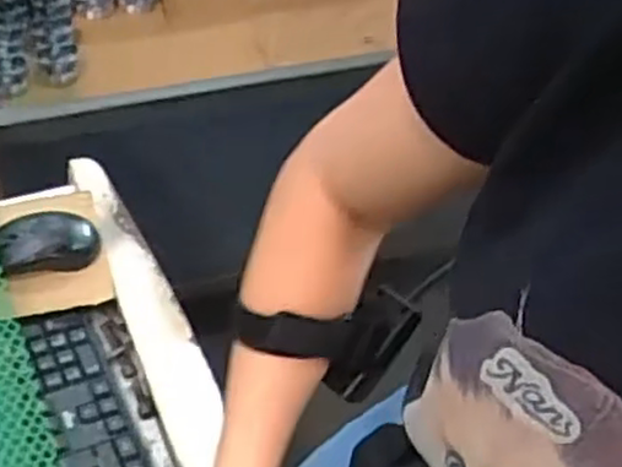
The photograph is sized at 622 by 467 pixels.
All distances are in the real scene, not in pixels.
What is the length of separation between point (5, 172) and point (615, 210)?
878mm

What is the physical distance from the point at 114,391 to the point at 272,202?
1.166 ft

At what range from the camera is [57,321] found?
0.769 m

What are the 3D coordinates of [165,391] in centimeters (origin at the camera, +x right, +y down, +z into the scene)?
(-13.6, 14.8, 75.8)

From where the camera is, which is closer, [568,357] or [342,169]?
[568,357]

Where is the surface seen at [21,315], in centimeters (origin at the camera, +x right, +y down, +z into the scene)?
(-27.6, 7.8, 76.0)

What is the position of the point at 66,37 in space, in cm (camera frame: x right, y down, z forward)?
(-46.6, -37.3, 156.9)

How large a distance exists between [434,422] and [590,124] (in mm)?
116

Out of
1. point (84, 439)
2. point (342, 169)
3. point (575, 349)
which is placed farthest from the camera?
point (84, 439)

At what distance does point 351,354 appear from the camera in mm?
486

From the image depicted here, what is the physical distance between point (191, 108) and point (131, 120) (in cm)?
7.5

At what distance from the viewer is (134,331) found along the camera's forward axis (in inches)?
30.30

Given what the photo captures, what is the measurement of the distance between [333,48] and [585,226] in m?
1.443

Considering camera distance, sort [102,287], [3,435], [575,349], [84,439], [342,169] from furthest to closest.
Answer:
[102,287] > [84,439] > [3,435] > [342,169] > [575,349]

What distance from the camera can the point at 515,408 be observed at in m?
0.279

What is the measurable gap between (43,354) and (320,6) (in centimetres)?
116.5

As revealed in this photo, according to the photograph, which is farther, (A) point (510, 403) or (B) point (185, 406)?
(B) point (185, 406)

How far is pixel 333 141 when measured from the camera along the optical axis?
452mm

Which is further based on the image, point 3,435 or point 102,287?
point 102,287

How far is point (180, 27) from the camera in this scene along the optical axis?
1.669 metres

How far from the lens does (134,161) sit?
1072 millimetres

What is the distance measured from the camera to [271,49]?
1.675 m

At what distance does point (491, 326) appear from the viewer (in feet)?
0.962
